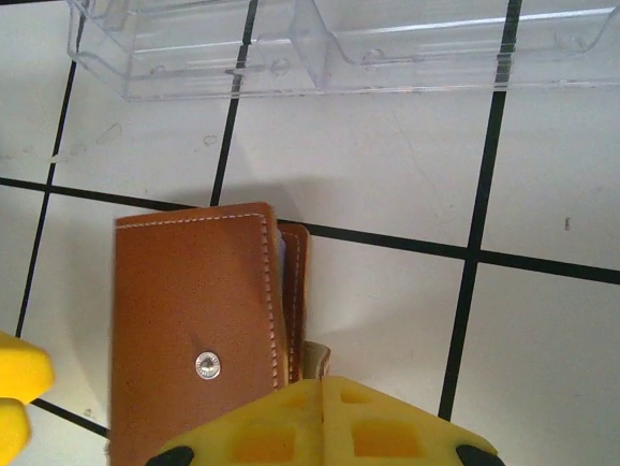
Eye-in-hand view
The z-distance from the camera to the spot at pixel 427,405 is 13.2 cm.
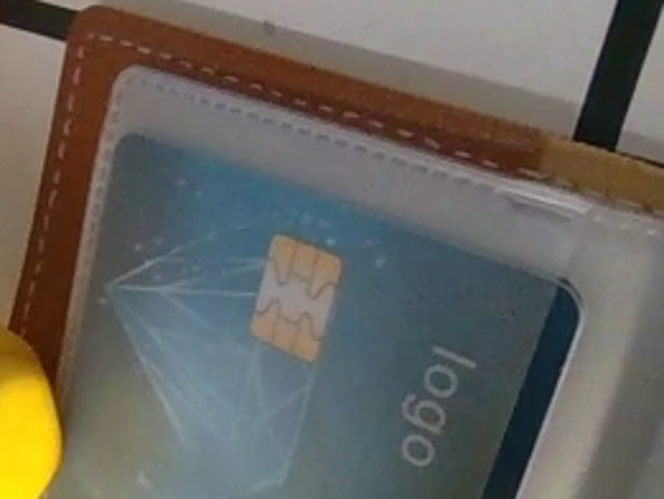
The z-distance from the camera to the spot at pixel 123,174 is 11.2 cm.
